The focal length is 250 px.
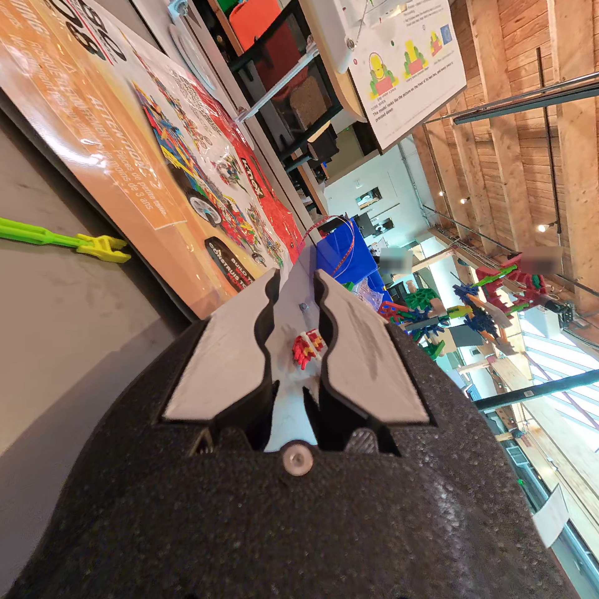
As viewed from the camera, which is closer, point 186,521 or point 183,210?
point 186,521

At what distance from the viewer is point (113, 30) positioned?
0.593ft

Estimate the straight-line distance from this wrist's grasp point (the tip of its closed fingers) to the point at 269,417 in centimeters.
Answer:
9.4

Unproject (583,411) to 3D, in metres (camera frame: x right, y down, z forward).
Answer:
(5.315, 2.107, 4.708)

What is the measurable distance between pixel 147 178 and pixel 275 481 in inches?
5.86

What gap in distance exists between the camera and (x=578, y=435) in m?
4.671

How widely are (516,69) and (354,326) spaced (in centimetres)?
523.6

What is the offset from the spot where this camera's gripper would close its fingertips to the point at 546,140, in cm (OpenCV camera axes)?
(330.1, -211.3, 321.2)

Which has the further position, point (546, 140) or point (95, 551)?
point (546, 140)

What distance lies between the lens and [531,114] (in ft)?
11.149

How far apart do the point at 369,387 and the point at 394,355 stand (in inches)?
0.64

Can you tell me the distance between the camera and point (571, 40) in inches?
93.61

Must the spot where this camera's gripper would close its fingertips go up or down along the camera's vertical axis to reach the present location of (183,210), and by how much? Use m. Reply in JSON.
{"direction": "up", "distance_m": 0.039}

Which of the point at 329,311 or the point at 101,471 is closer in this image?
the point at 101,471

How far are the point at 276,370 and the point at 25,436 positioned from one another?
14.4 cm

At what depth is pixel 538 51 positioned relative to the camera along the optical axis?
2886 mm

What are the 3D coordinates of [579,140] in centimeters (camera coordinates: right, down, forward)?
(307.2, -174.4, 275.7)

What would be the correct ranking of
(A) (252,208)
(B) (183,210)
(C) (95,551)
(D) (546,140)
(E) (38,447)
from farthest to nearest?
(D) (546,140)
(A) (252,208)
(B) (183,210)
(E) (38,447)
(C) (95,551)

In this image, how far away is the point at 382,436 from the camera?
2.46 inches

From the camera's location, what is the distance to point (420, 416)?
6.4 cm

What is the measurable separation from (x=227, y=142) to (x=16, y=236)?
0.880 ft

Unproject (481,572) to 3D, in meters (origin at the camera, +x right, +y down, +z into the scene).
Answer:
(0.028, 0.042, 0.038)

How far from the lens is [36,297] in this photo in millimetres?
84

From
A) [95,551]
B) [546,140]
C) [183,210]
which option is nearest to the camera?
[95,551]

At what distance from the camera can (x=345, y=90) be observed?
0.996 feet

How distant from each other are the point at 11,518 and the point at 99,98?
0.560 feet

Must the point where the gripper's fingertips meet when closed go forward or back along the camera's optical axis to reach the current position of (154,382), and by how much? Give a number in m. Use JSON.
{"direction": "back", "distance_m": 0.081}
